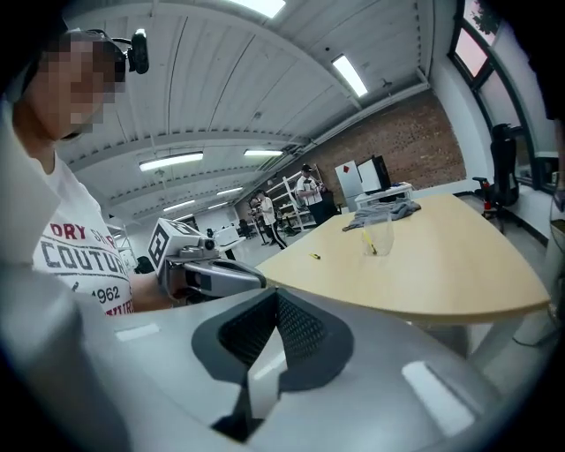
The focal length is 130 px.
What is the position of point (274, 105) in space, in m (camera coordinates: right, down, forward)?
(-0.100, -2.316, 2.080)

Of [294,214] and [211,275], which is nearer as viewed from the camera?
[211,275]

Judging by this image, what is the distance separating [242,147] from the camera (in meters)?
3.332

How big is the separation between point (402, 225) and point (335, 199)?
13.316 ft

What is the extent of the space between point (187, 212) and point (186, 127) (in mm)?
4326

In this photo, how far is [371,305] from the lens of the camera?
9.58 inches

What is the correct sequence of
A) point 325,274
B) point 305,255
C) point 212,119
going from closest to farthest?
1. point 325,274
2. point 305,255
3. point 212,119

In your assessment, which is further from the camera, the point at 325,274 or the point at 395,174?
the point at 395,174

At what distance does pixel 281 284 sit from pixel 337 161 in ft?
14.095

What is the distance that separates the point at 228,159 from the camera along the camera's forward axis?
3659 millimetres

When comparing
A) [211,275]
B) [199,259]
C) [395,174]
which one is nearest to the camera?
[211,275]

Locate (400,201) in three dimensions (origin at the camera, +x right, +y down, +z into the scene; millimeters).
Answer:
(835, -162, 739)

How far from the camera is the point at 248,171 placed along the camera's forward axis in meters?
4.869

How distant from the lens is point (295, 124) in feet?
9.813

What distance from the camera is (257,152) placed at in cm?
311.4

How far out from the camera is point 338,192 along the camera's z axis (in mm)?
4097

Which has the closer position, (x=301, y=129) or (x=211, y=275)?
(x=211, y=275)

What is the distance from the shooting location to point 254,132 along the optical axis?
9.207 feet

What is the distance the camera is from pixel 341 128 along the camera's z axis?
302.8 centimetres

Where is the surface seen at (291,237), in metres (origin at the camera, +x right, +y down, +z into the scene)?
(0.402, 0.419, 4.623)

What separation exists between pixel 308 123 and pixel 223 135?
7.338ft

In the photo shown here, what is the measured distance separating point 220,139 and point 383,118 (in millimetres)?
3953

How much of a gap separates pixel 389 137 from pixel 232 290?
430.4 centimetres
